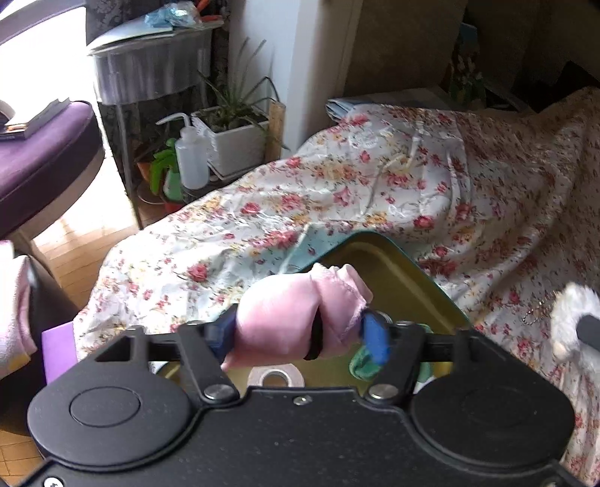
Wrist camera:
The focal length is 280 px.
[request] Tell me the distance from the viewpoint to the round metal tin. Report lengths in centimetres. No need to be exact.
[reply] round metal tin not found
[request] depth from camera for point (442, 43)
Report lengths in centimetres. No need to be exact.
[reply] 44
[request] distance the tape roll at (276, 377) and point (249, 280)
Report lengths in centimetres. No need to be exact.
[reply] 11
[request] Tell me the distance between the camera and the metal side table. Report lengths in centimetres. No need to be exact.
[reply] 46
